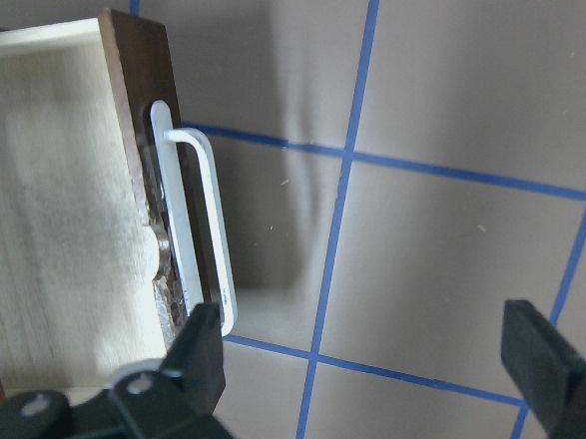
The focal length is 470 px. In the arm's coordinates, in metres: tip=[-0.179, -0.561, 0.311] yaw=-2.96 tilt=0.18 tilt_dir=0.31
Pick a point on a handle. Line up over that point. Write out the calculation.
Handle: at (167, 135)
Going straight down, the gripper lands at: (404, 164)
Gap right in the image: about -0.155 m
Gap up in the image: about 0.046 m
Image right, in the arm's axes = (cos(yaw), sin(yaw)) = (cos(-2.96), sin(-2.96)) = (-0.984, -0.181)
Image up, in the arm's axes = (-sin(yaw), cos(yaw)) = (0.181, -0.984)
Move = gap right * image right + gap up * image up = -0.155 * (-0.984, -0.181) + 0.046 * (0.181, -0.984) = (0.161, -0.017) m
Target = tip + move = (-0.179, -0.561) + (0.161, -0.017) = (-0.018, -0.578) m
Length of the move = sqrt(0.161^2 + (-0.017)^2) = 0.162 m
Lined up before moving (within 0.02 m)? 0.162 >= 0.02, so no
